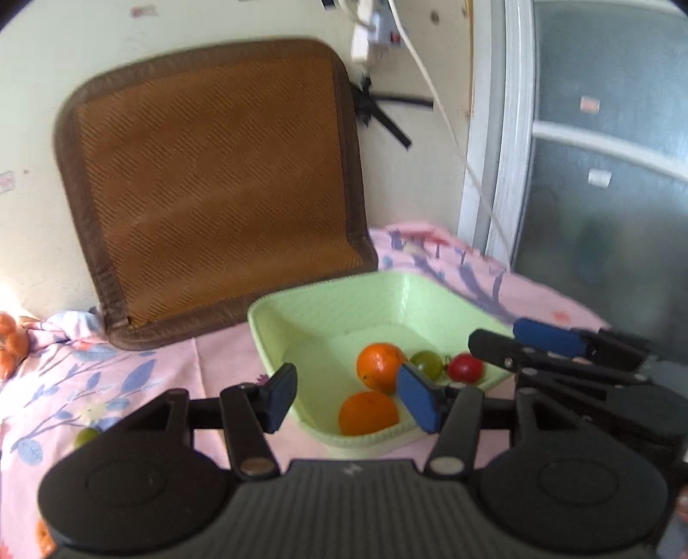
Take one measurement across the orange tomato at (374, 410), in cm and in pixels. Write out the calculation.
Real size ≈ 3.7 cm
Endpoints: (338, 418), (396, 406)
Size in the image = √((396 - 338)² + (418 - 406)²) = 59 px
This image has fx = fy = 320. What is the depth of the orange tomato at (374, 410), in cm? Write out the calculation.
Depth = focal length · real size / size in the image = 320 · 3.7 / 59 = 20.1 cm
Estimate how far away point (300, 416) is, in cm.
15.5
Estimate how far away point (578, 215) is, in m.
0.42
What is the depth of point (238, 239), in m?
0.38
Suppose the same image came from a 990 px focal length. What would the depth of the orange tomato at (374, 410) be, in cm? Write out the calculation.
Depth = focal length · real size / size in the image = 990 · 3.7 / 59 = 62.1 cm
